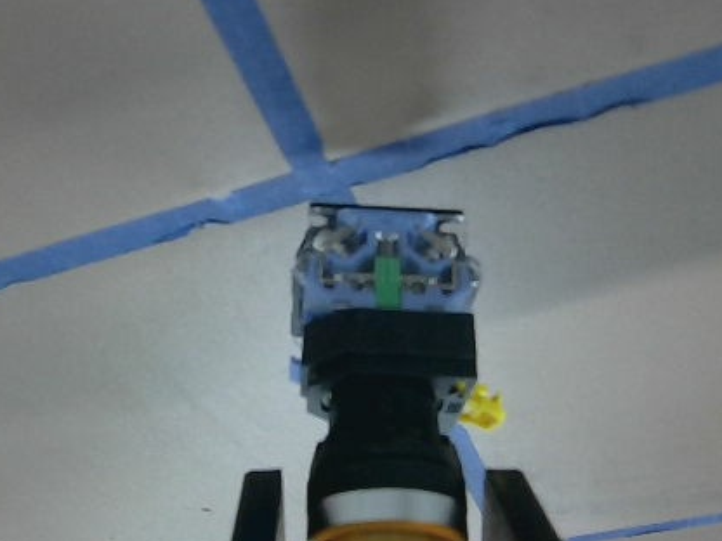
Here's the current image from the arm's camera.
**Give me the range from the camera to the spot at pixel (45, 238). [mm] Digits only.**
204

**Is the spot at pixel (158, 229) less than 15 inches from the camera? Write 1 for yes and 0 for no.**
1

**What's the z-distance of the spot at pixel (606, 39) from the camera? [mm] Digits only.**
168

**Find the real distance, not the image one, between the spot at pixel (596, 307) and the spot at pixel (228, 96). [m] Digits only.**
0.123

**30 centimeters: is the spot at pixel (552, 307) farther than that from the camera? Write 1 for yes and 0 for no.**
0

